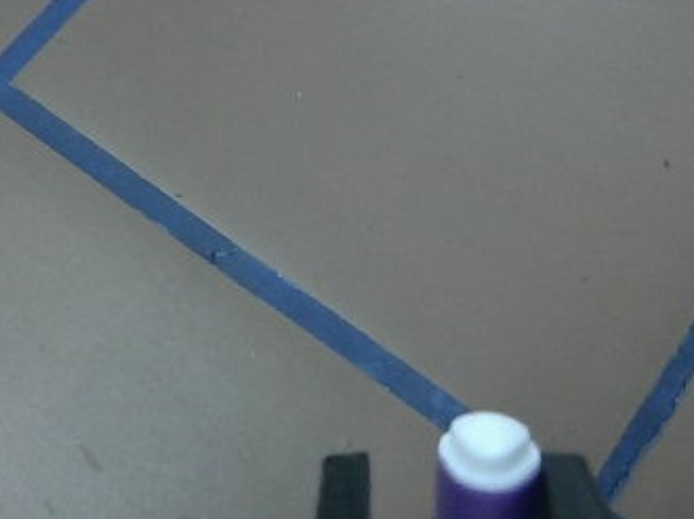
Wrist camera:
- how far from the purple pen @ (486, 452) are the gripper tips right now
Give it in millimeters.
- 19 millimeters
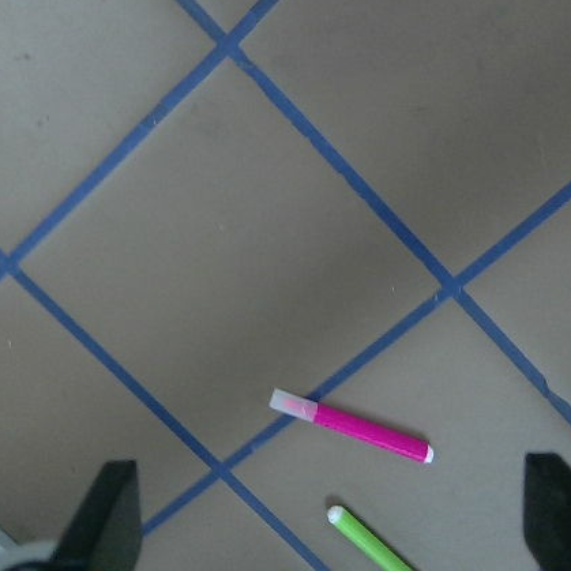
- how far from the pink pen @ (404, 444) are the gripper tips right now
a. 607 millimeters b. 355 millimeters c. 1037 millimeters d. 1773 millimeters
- b
